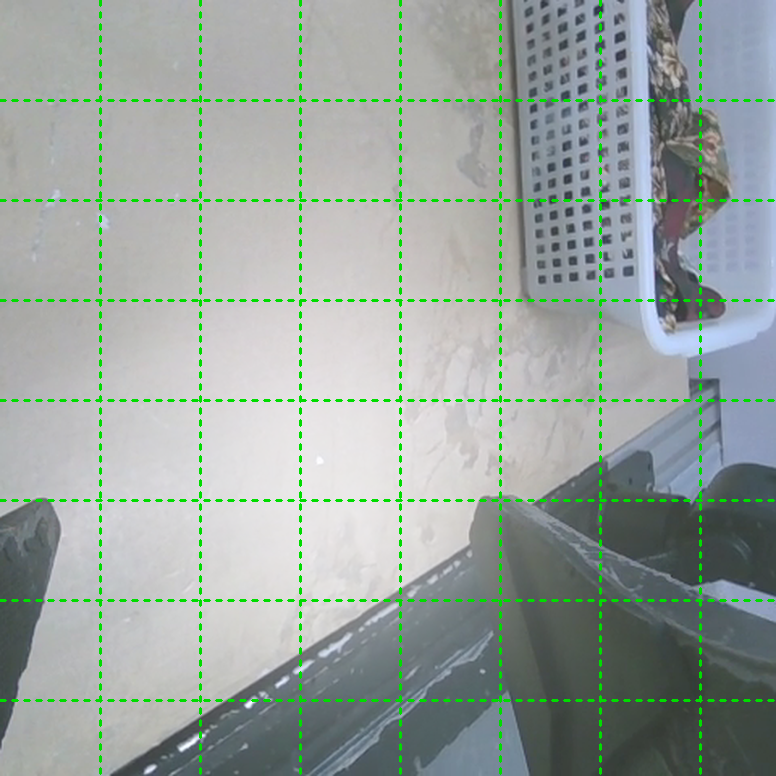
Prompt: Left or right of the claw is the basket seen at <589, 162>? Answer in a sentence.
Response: To bring the tool in line with the basket seen at <589, 162>, nudge it right.

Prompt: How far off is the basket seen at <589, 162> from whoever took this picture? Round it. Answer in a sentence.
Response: The image puts the basket seen at <589, 162> at a depth of 17in.

